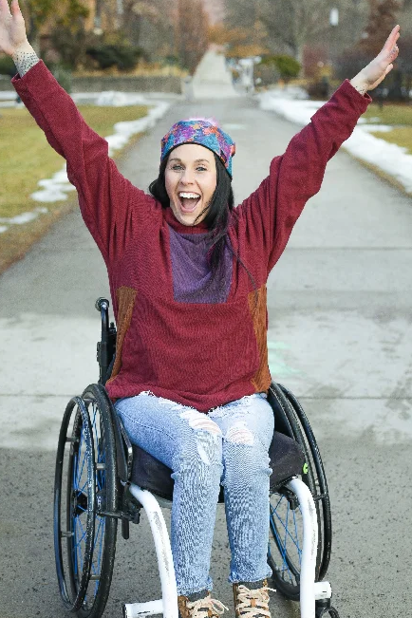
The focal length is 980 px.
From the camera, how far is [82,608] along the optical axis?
2.84 m

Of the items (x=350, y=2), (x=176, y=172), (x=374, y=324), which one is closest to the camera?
(x=176, y=172)

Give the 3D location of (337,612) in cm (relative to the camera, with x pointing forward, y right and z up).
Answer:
(276, 37, -85)

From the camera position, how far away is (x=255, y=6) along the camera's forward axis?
206 ft

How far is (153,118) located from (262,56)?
2991cm

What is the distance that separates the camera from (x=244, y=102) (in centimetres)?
3216

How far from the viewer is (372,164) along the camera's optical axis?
13.8 metres

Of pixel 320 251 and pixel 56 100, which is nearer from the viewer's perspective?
pixel 56 100

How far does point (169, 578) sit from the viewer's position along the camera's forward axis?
2419 millimetres

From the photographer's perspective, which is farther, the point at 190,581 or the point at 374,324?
the point at 374,324

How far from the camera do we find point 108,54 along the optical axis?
44607 mm

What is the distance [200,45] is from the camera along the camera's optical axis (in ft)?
229

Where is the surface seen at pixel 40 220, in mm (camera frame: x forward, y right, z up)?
(9474, -1607, 856)

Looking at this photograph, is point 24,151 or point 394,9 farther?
point 394,9

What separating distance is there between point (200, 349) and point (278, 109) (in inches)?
948

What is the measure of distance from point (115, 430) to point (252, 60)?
4752cm

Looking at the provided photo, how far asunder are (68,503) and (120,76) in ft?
134

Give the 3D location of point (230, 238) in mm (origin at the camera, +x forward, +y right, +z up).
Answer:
(2901, 72, 208)

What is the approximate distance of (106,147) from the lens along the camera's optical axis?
2.93m

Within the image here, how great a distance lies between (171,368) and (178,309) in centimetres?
17

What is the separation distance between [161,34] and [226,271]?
64.1m

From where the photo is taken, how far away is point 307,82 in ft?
147

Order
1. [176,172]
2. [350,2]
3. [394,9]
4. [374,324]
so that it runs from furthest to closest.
[350,2] > [394,9] > [374,324] > [176,172]
